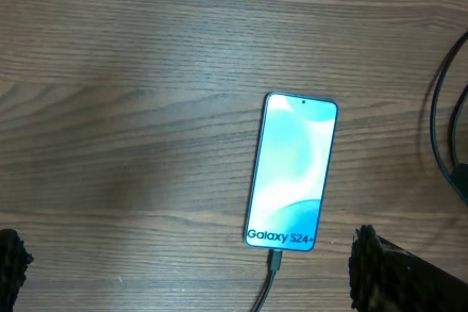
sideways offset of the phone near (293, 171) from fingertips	Right 10 cm.
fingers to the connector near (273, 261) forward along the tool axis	19 cm.
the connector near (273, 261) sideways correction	Right 8 cm.
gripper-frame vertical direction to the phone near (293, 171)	Down.
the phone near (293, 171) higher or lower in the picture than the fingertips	Higher.
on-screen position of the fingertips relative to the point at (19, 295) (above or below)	Above.
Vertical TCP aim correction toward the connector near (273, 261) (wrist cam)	Down.
